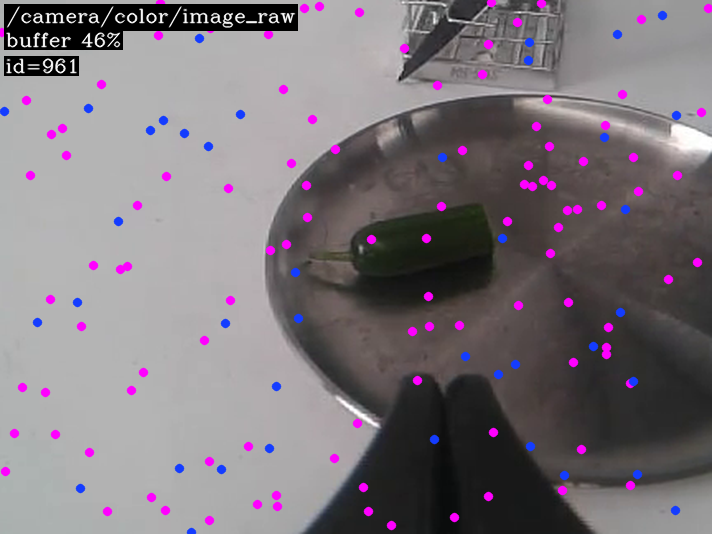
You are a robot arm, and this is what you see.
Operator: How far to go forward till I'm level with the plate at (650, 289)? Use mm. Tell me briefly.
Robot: Along the tool axis, the plate at (650, 289) sits beyond the tool tip by 226mm.
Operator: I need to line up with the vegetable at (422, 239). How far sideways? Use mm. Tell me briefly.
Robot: Laterally, the vegetable at (422, 239) lies away from the gripper tips by 6mm to the left.
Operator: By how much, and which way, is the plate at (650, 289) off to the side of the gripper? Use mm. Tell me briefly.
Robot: Taken left-right from the claw, the plate at (650, 289) is located 95mm to the right.
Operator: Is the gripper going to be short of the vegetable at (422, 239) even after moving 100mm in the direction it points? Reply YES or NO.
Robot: YES
